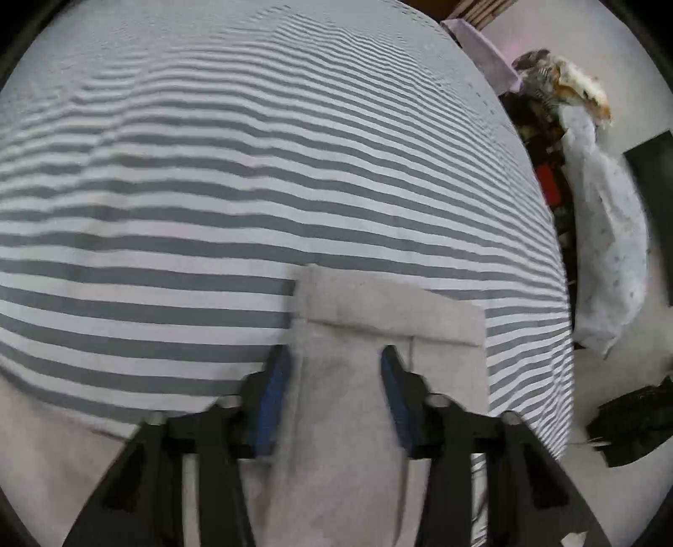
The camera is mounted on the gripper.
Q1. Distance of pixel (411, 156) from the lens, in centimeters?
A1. Around 17.4 centimeters.

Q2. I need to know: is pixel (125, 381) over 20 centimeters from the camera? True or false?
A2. False

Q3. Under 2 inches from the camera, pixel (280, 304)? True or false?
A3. False

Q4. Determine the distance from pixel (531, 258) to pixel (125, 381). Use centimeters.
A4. I'd say 36.6 centimeters.

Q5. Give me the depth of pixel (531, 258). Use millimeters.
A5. Roughly 244 millimeters.

